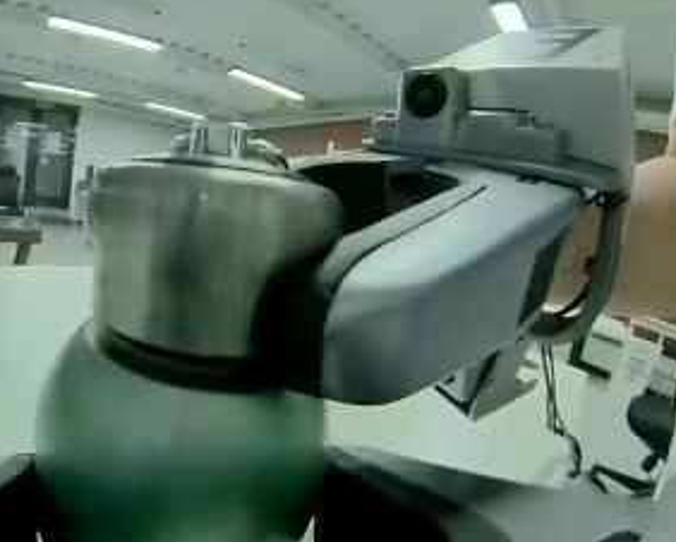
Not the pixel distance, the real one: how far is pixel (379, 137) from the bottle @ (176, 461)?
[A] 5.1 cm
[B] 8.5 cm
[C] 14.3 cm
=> C
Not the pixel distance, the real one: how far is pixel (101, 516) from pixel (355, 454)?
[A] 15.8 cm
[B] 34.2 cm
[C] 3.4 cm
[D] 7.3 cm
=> D
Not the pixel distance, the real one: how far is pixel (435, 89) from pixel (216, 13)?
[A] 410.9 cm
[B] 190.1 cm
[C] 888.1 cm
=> A
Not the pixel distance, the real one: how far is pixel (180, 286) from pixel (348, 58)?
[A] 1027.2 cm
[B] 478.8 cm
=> B
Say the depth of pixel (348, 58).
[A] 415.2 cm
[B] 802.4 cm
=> A
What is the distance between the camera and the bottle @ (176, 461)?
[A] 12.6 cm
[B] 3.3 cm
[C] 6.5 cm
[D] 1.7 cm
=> C
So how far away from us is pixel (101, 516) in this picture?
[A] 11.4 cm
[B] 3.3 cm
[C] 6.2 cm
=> C
